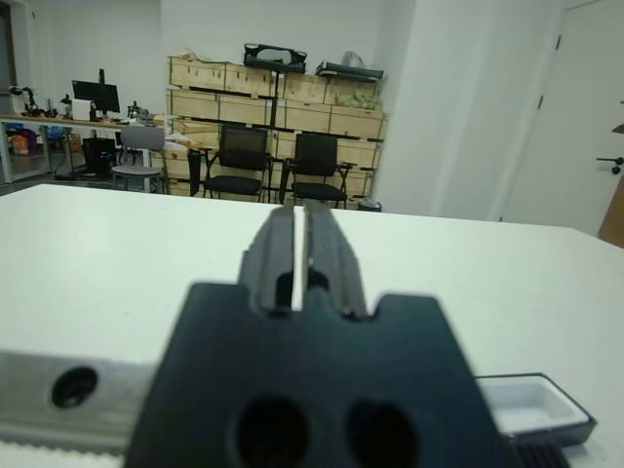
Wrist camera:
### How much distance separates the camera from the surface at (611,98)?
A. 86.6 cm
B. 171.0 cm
B. 171.0 cm

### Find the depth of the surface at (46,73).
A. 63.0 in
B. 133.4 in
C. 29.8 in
B. 133.4 in

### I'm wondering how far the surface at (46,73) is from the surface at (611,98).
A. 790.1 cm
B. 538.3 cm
B. 538.3 cm

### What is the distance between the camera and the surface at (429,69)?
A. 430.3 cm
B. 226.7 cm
B. 226.7 cm

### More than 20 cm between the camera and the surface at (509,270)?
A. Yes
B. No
A. Yes

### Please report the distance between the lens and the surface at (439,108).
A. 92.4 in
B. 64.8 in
A. 92.4 in

